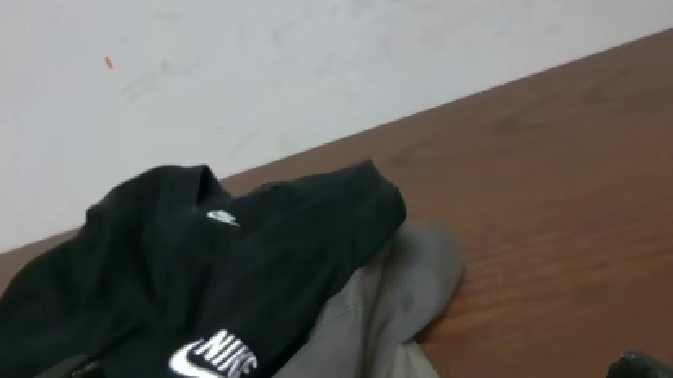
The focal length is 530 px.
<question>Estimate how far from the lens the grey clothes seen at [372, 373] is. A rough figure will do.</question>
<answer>274 mm</answer>
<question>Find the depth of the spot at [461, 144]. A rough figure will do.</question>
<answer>525 mm</answer>
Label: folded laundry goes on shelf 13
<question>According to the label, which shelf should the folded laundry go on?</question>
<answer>Shelf 13</answer>
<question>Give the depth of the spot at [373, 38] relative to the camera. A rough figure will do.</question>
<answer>582 mm</answer>
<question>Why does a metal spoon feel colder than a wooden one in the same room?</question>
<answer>Metal conducts heat away from your hand faster than wood does.</answer>
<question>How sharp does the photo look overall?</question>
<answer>The photo looks somewhat soft and slightly blurry.</answer>
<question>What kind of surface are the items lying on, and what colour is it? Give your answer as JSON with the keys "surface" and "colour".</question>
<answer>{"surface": "wood-grain surface", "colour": "brown"}</answer>
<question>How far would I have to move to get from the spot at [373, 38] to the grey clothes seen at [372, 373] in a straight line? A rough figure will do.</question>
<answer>405 mm</answer>
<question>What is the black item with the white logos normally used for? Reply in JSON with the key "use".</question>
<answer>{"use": "wearing as clothing"}</answer>
